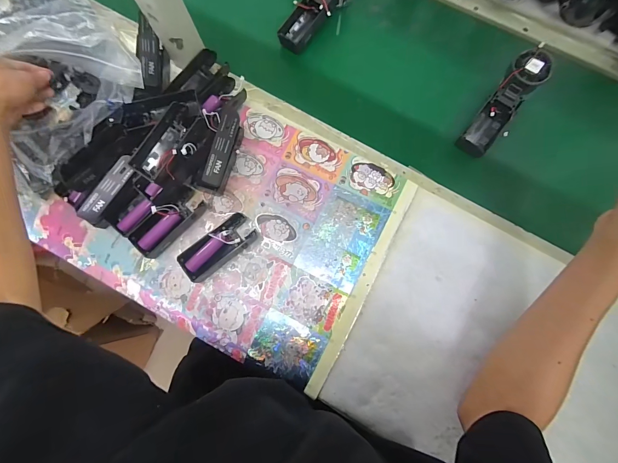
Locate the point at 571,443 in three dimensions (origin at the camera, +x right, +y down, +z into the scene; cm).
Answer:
(31.5, 25.5, 36.6)

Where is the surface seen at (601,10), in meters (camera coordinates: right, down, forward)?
(0.441, -0.334, 0.459)

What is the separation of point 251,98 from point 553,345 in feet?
1.651

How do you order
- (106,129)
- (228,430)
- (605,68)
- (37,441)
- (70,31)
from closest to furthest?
(37,441), (228,430), (70,31), (106,129), (605,68)

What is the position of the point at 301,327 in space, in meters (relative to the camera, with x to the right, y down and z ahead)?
(-0.011, 0.130, 0.415)

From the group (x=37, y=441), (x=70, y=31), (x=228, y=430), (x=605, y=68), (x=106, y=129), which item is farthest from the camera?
(x=605, y=68)

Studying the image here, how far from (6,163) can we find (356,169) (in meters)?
0.422

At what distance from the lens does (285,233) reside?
439mm

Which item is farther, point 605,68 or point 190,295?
point 605,68

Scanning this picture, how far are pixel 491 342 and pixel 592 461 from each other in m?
0.164

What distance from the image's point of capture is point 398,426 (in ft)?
1.274

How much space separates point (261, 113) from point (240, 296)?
11.03 inches

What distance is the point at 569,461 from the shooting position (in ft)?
1.204

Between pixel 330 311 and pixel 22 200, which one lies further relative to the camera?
pixel 22 200

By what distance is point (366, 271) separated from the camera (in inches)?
16.63

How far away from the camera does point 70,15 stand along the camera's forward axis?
1.182 ft

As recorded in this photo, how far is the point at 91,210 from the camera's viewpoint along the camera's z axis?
403mm

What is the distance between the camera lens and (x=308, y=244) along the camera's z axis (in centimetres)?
43.5

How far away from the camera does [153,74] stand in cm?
44.1

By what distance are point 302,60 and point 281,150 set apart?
0.200 metres

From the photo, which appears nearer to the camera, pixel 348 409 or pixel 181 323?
pixel 348 409

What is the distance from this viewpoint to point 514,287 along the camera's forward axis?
0.406 metres

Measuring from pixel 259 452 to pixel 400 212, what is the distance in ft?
1.077
